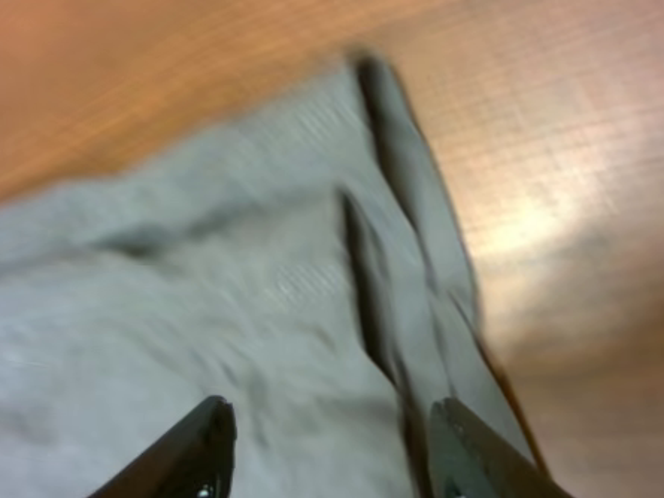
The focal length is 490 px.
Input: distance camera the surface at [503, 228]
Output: That's 0.163 m.
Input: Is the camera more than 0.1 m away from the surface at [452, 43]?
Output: Yes.
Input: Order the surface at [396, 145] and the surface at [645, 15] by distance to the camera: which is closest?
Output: It looks like the surface at [645, 15] is nearer.
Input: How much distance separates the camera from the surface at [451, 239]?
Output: Looks like 0.171 m.
